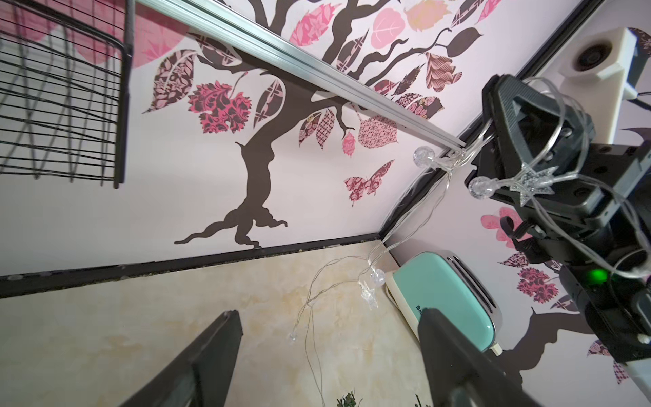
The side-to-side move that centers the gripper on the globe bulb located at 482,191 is 12.8 centimetres to the right.
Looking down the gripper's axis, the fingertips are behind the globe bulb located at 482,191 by 10.7 centimetres.
